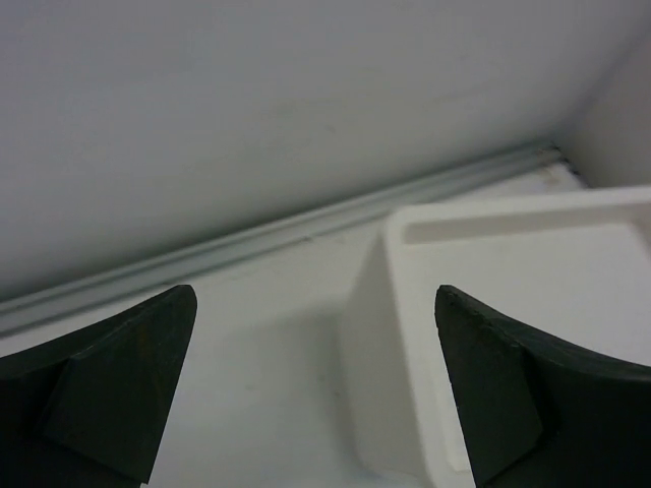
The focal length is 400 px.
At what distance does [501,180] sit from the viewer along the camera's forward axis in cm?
68.4

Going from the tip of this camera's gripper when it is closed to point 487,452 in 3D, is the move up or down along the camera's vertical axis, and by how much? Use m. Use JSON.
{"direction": "down", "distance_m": 0.036}

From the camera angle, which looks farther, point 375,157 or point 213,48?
point 375,157

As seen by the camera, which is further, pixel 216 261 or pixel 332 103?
pixel 216 261

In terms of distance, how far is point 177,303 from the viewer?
5.27 inches

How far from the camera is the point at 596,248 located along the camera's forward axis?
0.339 metres

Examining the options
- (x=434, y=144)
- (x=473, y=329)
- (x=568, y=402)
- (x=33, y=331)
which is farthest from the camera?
(x=434, y=144)

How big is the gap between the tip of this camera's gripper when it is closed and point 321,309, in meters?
0.397

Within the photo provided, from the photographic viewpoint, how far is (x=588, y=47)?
1.711 ft

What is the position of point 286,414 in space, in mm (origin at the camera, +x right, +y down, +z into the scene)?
(-51, 199, 478)

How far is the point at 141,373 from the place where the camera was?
0.108 m

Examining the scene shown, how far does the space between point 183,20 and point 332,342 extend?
38.7 centimetres

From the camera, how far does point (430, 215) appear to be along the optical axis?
31.4 centimetres

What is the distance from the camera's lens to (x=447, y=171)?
67.3 centimetres

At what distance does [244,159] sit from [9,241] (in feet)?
0.897

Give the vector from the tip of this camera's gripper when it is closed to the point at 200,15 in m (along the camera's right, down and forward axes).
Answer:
(-0.092, -0.197, 0.154)

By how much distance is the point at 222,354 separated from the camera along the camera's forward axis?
504 mm

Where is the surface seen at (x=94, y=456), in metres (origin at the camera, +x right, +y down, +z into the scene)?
(-0.052, 0.046, 0.086)

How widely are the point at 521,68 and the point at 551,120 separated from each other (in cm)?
19.7

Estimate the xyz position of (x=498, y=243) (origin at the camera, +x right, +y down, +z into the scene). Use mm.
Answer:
(142, -5, 330)

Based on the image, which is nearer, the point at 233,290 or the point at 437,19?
the point at 437,19

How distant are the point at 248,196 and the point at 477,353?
46.5 cm

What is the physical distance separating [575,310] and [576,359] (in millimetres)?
277

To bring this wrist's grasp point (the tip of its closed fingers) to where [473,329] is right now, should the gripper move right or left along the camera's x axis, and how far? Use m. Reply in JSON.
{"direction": "right", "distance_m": 0.046}

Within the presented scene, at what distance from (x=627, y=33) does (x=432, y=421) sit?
58.4 cm

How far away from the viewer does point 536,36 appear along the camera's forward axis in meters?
0.464

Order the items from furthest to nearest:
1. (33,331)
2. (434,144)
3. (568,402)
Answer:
(434,144) > (33,331) > (568,402)
